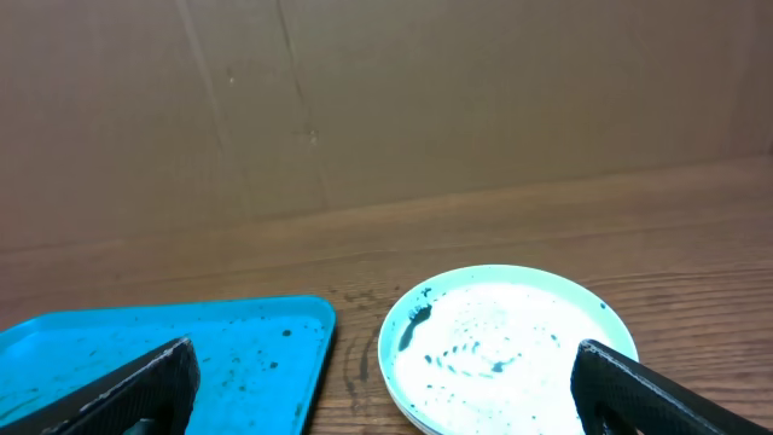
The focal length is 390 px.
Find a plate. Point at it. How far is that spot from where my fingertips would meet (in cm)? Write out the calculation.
Where the fingertips would meet: pixel (382, 359), depth ≈ 9.5 cm
Plate: pixel (484, 330), depth ≈ 32.9 cm
Forward = object depth - fingertip depth = 32.9 - 9.5 = 23.4 cm
Right of the fingertips ≈ 8.6 cm
Down from the fingertips ≈ 6.1 cm
Total distance = √(forward² + right² + down²) = √(23.4² + 8.6² + 6.1²) = 25.7 cm
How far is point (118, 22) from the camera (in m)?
0.555
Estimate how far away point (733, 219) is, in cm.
42.9
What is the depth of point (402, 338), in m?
0.334
